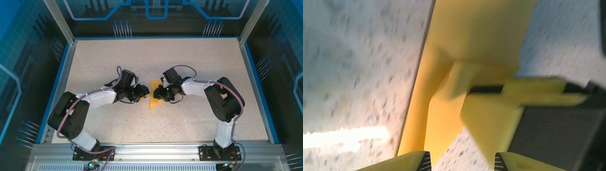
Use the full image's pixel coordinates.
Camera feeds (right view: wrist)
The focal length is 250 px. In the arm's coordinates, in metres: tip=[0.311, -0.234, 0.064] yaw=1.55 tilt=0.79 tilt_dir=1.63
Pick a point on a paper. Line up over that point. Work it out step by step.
Paper: pixel (485, 3)
Spot straight below the gripper: (389, 108)
Error right in the image ≈ 0.071 m
Error up in the image ≈ 0.046 m
Image right, in the arm's axes = (cos(yaw), sin(yaw)) = (cos(1.55), sin(1.55)) = (0.021, 1.000)
Image up, in the arm's axes = (-sin(yaw), cos(yaw)) = (-1.000, 0.021)
Move = error right * image right + error up * image up = 0.071 * (0.021, 1.000) + 0.046 * (-1.000, 0.021) = (-0.045, 0.072) m
Target = tip + move = (0.311, -0.234) + (-0.045, 0.072) = (0.266, -0.162) m
Distance to move = sqrt((-0.045)^2 + 0.072^2) = 0.085 m
Lined up before moving (within 0.02 m)? 0.085 >= 0.02, so no
